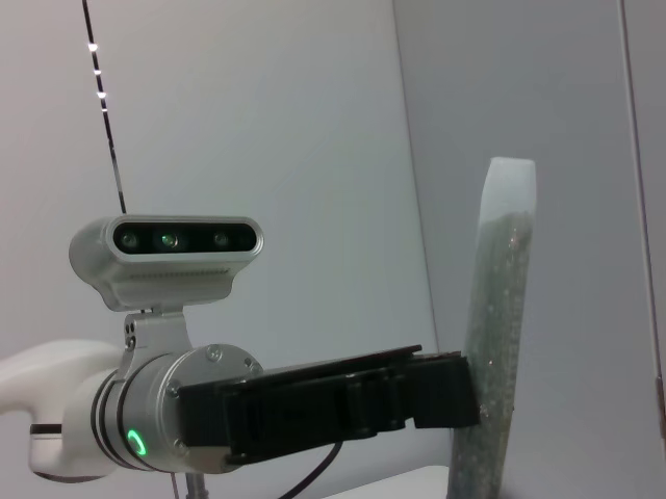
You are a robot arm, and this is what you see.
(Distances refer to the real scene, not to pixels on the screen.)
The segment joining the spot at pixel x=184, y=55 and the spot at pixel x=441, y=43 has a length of 29.2 cm.
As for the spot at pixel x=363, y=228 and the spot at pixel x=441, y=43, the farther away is the spot at pixel x=363, y=228.
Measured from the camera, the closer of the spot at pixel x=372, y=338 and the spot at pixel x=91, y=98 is the spot at pixel x=91, y=98.
